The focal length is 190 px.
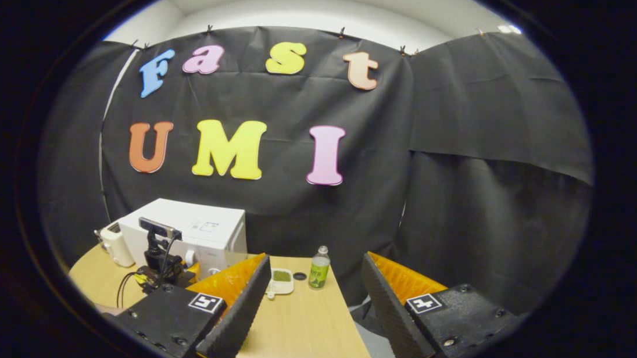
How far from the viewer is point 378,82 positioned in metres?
0.84

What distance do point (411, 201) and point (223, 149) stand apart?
3.190 feet

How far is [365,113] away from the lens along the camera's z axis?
840 millimetres

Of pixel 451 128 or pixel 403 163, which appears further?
pixel 403 163

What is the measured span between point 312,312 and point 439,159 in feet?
2.75

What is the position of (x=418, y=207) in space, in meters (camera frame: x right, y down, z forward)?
(0.490, 0.156, 0.813)

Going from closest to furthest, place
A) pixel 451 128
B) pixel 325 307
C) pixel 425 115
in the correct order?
1. pixel 325 307
2. pixel 451 128
3. pixel 425 115

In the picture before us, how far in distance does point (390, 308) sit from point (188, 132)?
1.00 metres

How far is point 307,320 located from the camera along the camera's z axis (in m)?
0.41

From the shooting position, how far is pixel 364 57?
2.651ft

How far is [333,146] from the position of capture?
2.803 ft

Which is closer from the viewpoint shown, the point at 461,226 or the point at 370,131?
the point at 461,226

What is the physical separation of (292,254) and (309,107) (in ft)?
2.75

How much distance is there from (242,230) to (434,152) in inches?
35.28

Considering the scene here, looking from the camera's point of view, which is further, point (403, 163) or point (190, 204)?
point (403, 163)

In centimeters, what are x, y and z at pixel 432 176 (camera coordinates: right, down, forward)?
(51.9, -1.4, 74.0)

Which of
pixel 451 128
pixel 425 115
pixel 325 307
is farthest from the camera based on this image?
pixel 425 115

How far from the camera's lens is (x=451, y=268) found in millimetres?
536

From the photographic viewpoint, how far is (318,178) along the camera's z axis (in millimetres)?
861

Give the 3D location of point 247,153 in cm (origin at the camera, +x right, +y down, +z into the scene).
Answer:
(-32.6, -13.5, 81.6)

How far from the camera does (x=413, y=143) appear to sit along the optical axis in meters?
0.86

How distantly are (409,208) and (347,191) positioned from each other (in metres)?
0.35

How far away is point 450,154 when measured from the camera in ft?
2.09
